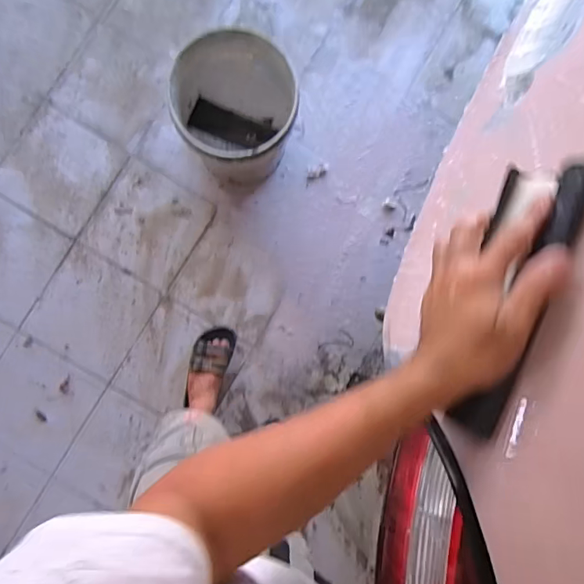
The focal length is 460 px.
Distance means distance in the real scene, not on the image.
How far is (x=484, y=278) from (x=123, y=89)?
1.319 metres

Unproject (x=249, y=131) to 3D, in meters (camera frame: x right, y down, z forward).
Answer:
(-0.107, -0.409, 1.175)

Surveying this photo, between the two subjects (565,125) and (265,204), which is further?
(265,204)

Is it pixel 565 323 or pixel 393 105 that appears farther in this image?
pixel 393 105

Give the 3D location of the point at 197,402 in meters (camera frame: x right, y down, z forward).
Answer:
(-0.251, 0.293, 1.228)

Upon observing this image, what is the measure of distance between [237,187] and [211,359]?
0.497 metres

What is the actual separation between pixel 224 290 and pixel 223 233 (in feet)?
0.552

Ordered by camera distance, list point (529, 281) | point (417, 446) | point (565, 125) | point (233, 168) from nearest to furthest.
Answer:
point (529, 281), point (565, 125), point (417, 446), point (233, 168)

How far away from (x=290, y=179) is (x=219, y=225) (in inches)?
9.73

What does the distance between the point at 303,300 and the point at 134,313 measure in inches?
19.19

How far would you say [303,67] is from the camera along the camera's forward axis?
138.8 cm

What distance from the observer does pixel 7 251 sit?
1298mm

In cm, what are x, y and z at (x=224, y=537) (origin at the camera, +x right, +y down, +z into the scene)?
(-4.9, 17.8, 33.4)

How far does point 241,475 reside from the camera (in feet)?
1.096

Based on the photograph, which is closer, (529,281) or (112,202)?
(529,281)

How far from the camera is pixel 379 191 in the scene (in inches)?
54.02

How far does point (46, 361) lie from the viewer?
1.288m

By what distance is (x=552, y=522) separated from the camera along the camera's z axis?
0.330 m

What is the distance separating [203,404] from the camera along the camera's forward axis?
1223 mm

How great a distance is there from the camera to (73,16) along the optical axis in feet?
4.455

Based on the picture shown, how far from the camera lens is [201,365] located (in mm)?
1268

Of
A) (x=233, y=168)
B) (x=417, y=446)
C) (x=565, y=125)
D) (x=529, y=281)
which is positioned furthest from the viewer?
(x=233, y=168)

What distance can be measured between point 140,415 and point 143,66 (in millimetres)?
1010
